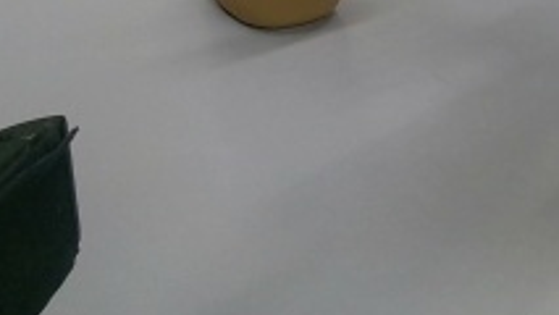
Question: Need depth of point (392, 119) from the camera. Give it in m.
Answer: 0.291 meters

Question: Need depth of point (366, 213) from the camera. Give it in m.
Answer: 0.241 meters

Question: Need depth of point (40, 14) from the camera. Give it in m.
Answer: 0.300 meters

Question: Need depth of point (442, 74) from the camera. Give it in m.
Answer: 0.333 meters

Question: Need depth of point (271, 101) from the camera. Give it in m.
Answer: 0.283 meters

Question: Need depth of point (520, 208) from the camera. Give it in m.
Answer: 0.261 meters

